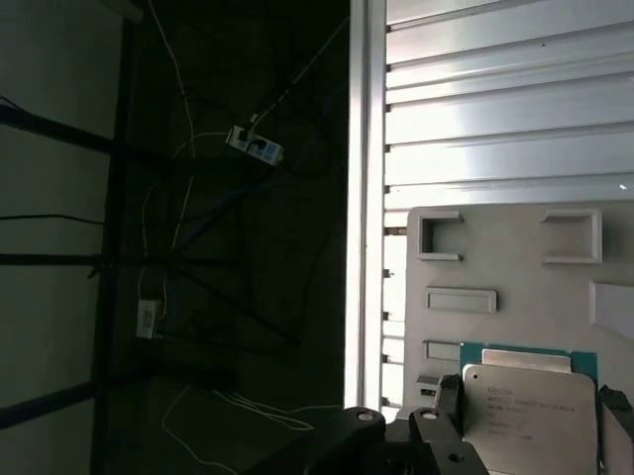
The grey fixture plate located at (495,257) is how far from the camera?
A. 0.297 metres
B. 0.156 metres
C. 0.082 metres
A
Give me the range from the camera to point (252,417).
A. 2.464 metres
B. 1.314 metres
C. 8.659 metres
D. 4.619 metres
B
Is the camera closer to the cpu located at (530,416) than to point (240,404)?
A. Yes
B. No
A
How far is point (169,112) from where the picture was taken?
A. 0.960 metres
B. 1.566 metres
B
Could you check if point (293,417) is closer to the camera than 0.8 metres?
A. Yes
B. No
B
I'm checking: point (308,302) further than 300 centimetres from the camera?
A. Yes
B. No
B
